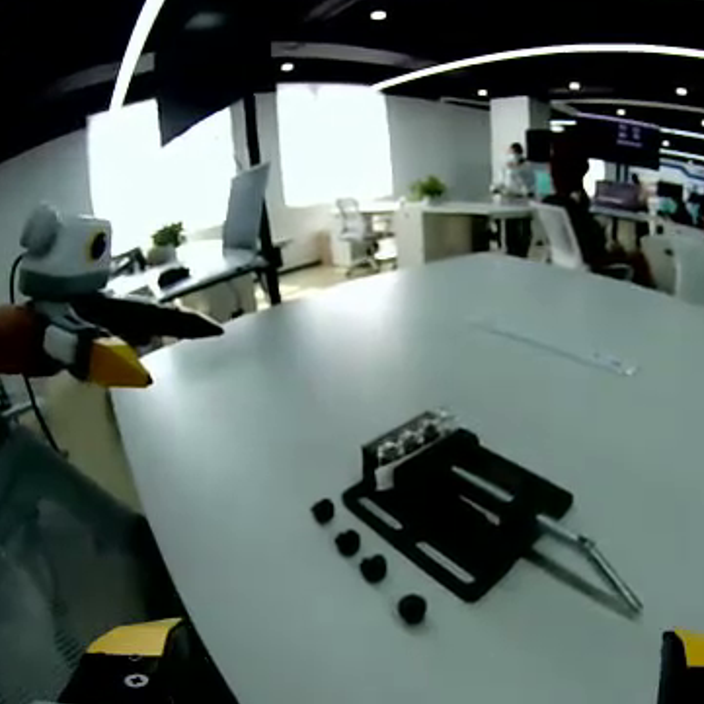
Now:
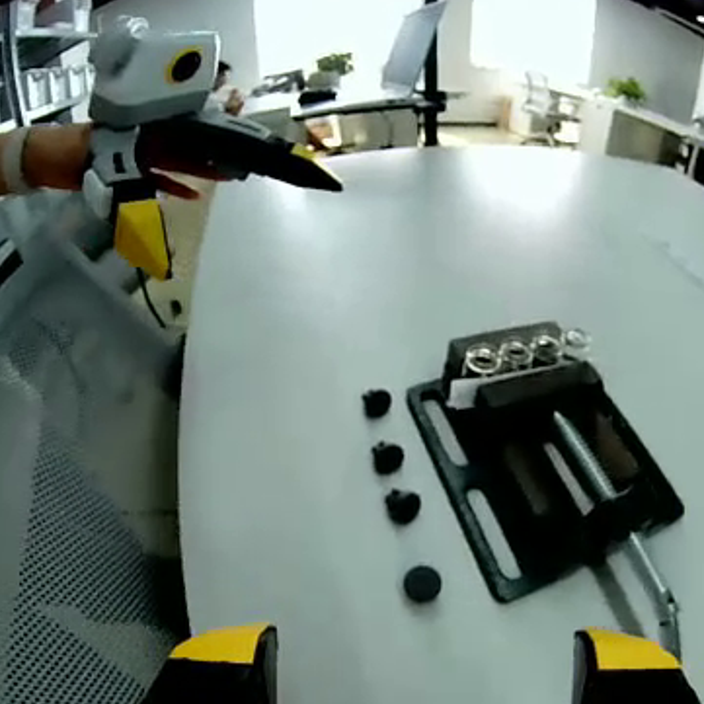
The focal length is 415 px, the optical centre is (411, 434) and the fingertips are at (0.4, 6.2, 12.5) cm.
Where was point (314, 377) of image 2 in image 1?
[266, 510]
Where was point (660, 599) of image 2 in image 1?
[579, 548]
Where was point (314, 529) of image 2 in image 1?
[314, 606]
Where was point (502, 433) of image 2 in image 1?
[422, 496]
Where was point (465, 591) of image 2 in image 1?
[442, 605]
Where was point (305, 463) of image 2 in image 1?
[286, 567]
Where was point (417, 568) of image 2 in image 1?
[403, 601]
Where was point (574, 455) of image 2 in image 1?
[480, 489]
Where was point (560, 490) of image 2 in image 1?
[479, 517]
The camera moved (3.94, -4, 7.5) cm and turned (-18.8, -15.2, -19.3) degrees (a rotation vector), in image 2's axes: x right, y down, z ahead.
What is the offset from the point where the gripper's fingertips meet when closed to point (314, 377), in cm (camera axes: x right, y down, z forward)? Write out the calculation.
Same point in image 1: (266, 510)
Lens distortion: too large to triangulate
Depth ≈ 28.4 cm
Right of the camera ≈ -6.8 cm
Down from the camera ≈ -4.0 cm
From the fingertips = (right, down, depth) - fingertips = (-6.8, -4.0, 28.4) - (0.4, 6.2, 12.5) = (-7.2, -10.2, 15.9) cm
Between the fingers? no
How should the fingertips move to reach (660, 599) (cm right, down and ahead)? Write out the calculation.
Same point in image 1: (579, 548)
Lens distortion: too large to triangulate
Depth ≈ 16.3 cm
Right of the camera ≈ 12.0 cm
Down from the camera ≈ 8.0 cm
From the fingertips = (right, down, depth) - fingertips = (12.0, 8.0, 16.3) - (0.4, 6.2, 12.5) = (11.6, 1.8, 3.8) cm
Between the fingers? no
